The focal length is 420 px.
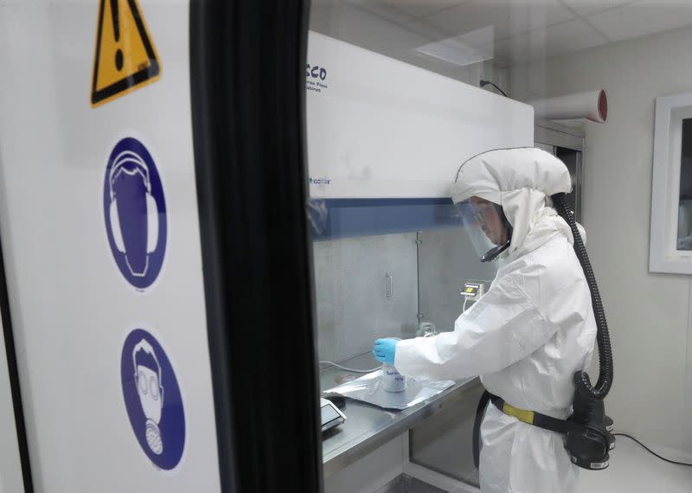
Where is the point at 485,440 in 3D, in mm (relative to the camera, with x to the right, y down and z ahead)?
(431, 599, 1289)

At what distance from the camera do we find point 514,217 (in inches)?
46.0

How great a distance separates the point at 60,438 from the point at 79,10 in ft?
1.66

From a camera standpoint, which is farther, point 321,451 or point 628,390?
point 628,390

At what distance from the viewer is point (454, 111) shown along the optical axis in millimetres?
1178

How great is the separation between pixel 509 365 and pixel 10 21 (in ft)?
4.05

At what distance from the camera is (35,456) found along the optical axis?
0.58 m

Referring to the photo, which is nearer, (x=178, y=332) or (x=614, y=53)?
(x=178, y=332)

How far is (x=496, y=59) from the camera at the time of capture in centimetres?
170

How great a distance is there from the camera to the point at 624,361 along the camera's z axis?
140cm

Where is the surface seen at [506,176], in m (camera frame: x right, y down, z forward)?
(0.44, -0.19, 1.15)

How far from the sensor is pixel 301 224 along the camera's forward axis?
1.04ft

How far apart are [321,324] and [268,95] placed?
4.71 feet

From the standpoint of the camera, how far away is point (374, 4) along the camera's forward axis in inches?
62.8

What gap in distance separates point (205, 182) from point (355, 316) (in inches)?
59.4

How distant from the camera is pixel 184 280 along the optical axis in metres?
0.31

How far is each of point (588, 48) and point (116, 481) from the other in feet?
5.00

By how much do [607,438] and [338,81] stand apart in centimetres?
116

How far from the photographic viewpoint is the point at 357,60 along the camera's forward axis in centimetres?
95

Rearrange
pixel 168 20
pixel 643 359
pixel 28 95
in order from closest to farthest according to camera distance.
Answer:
pixel 168 20
pixel 28 95
pixel 643 359

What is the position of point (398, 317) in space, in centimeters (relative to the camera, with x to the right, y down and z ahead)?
(24, 32, 188)

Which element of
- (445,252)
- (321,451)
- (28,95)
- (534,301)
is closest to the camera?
(321,451)

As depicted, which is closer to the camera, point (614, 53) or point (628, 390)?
point (614, 53)
